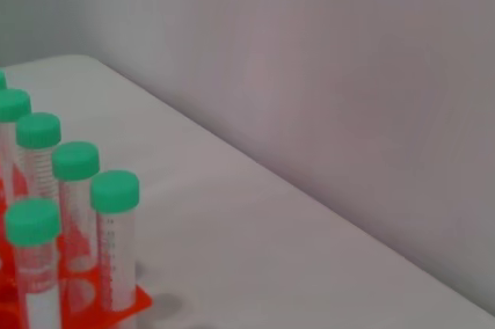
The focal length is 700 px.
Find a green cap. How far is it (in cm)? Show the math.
Location: (115, 189)
Endpoints: (91, 192), (138, 192)
Size in pixels = 138 - 91 = 47 px
Actual size ≈ 2.6 cm
Distance = focal length × actual size / size in pixels = 700 × 2.6 / 47 = 38.7 cm
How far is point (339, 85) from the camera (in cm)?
54.5
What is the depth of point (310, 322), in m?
0.474
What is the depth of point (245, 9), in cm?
59.9
